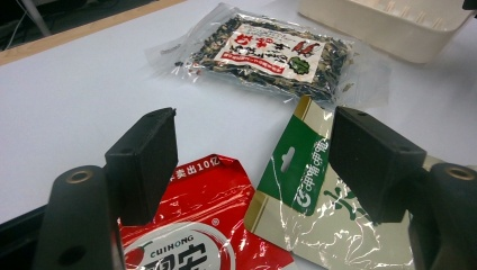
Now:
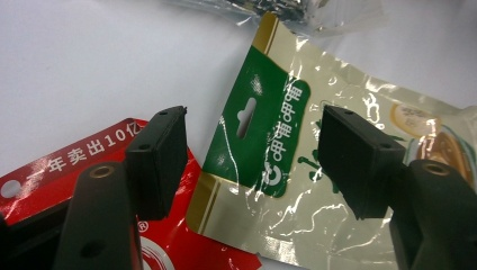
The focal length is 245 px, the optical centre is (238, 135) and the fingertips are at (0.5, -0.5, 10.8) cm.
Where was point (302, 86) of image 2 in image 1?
[327, 142]
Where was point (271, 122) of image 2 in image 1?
[305, 163]
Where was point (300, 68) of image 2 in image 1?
[327, 131]
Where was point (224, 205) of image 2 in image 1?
[269, 214]
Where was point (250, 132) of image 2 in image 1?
[290, 169]
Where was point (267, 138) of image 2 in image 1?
[301, 174]
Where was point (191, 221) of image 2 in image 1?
[247, 222]
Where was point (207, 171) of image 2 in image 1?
[260, 190]
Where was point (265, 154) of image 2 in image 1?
[300, 184]
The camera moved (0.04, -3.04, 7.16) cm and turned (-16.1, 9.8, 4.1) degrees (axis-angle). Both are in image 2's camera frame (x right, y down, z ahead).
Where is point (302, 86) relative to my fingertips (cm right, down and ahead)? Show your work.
Same point in image 1: (327, 142)
Lens distortion: small
Corrected for the turn = (327, 142) rotated by (16.1, -9.8, -4.1) degrees = (282, 68)
Parallax in x = 282 - 302 = -20 px
Pixels from centre = 282 - 238 = 44 px
Depth = (focal length * move right - pixels from centre * move ahead) / parallax = (245 * 0.04 - 44 * 7.16) / (-20) = (9.8 - 315.04) / (-20) = -305.24 / (-20) = 15.3 cm
Right of the camera = (x - centre x) * depth / focal length = (302 - 238) * 15.3 / 245 = 4.0 cm
Down from the camera = (y - centre y) * depth / focal length = (86 - 135) * 15.3 / 245 = -3.1 cm
Offset = (right, down, depth) - fingertips = (4.0, -3.1, 15.3) - (0.5, -0.5, 10.8) = (3.5, -2.6, 4.5) cm
Between the fingers? no
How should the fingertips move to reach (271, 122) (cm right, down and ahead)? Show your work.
Same point in image 1: (305, 163)
Lens distortion: small
Corrected for the turn = (305, 163) rotated by (16.1, -9.8, -4.1) degrees = (261, 90)
Parallax in y = 90 - 122 = -32 px
Pixels from centre = 90 - 135 = -45 px
Depth = (focal length * move down - pixels from centre * move ahead) / parallax = (245 * (-3.04) - (-45) * 7.16) / (-32) = (-744.8 - (-322.2)) / (-32) = -422.6 / (-32) = 13.2 cm
Right of the camera = (x - centre x) * depth / focal length = (271 - 238) * 13.2 / 245 = 1.8 cm
Down from the camera = (y - centre y) * depth / focal length = (122 - 135) * 13.2 / 245 = -0.7 cm
Offset = (right, down, depth) - fingertips = (1.8, -0.7, 13.2) - (0.5, -0.5, 10.8) = (1.3, -0.2, 2.4) cm
Between the fingers? no
